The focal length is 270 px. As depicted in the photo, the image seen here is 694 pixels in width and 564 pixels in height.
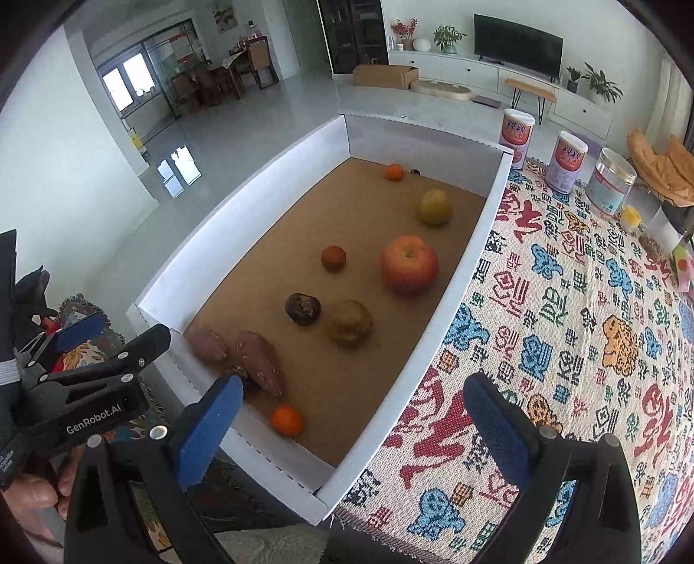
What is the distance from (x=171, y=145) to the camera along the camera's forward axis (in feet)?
7.804

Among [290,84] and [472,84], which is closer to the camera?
[472,84]

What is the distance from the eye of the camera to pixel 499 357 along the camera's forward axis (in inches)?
10.31

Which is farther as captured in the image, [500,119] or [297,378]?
[500,119]

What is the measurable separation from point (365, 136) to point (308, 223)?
0.211 meters

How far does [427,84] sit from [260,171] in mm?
2696

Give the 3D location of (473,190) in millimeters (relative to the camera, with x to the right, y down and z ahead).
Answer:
(204, -181, 386)

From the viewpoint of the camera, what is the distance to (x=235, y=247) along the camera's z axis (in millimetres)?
355

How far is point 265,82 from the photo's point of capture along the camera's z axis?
2.928 metres

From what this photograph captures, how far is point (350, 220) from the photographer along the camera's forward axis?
384mm

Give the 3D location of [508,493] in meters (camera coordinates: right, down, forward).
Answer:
(0.161, 0.200, 0.184)

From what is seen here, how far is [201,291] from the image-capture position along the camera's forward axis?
1.086ft

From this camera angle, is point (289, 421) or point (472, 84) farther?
point (472, 84)

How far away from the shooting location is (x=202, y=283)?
1.072 ft

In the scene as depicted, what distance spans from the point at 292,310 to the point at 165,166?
9.531ft

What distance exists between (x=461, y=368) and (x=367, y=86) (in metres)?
3.047

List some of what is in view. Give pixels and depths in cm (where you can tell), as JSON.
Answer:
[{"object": "white-walled box", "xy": [469, 277], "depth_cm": 20.1}, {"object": "red apple", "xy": [409, 264], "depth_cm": 27.6}, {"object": "clear jar", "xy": [611, 181]}, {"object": "patterned cloth", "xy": [585, 313]}]

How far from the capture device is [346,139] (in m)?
0.444
